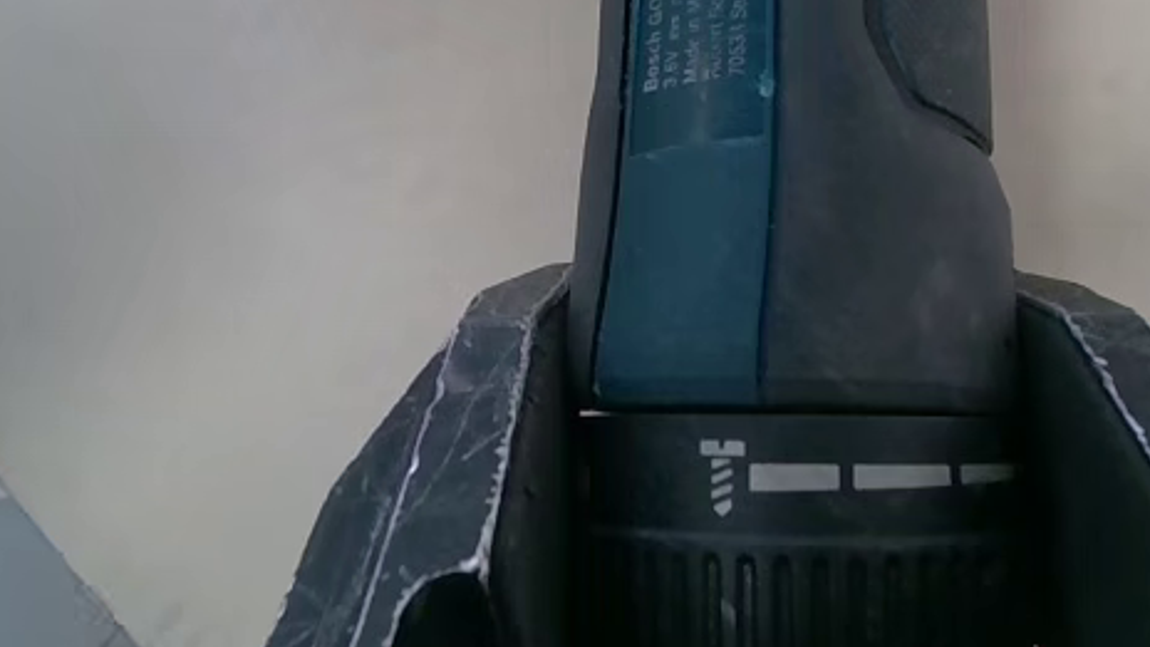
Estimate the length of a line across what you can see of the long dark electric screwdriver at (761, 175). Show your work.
Actual size: about 3.3 cm
Opposite edges: (583, 184), (989, 165)
Size in pixels = sqrt((989 - 583)^2 + (184 - 165)^2) = 406 px
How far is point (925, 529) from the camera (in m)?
0.07
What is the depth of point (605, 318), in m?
0.07
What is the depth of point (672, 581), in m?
0.07
